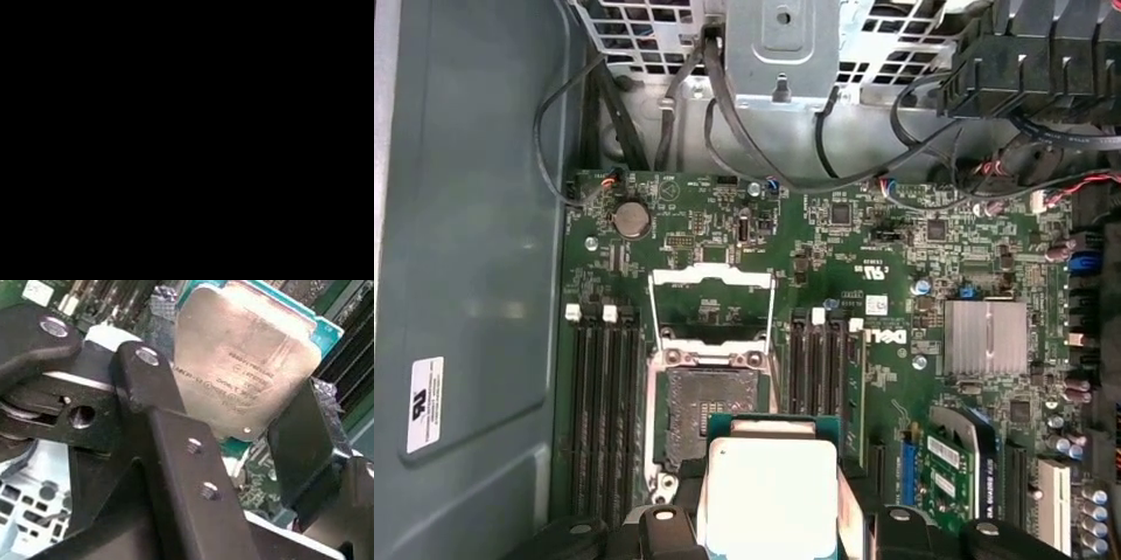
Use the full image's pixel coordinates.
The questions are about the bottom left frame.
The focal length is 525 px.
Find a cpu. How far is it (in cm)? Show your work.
Position in the image: (245, 359)
Endpoints: (177, 304), (290, 397)
Size in pixels = sqrt((290 - 177)^2 + (397 - 304)^2) = 146 px
Actual size ≈ 4.3 cm
Depth = focal length * actual size / size in pixels = 525 * 4.3 / 146 = 15.5 cm
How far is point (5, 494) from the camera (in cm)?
33.6
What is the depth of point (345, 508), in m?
0.11
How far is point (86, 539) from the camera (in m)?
0.07
